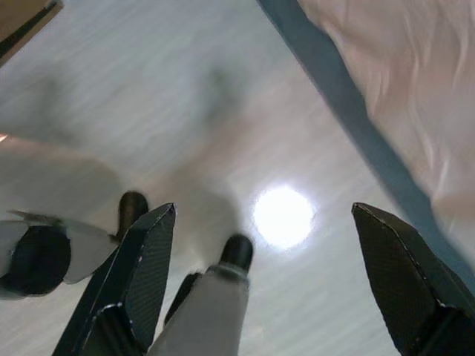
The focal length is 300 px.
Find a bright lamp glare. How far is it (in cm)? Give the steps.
Pixel: (283, 215)
Edge pixels: (261, 194), (305, 239)
Apparent size = √((305 − 261)² + (239 − 194)²) = 63 px
True size ≈ 13.8 cm
Distance = focal length × true size ÷ apparent size = 300 × 13.8 ÷ 63 = 65.7 cm
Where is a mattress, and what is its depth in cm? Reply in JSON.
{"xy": [401, 82], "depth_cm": 36.1}
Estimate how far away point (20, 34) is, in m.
0.71
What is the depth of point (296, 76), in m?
0.65
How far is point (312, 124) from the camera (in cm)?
64.8
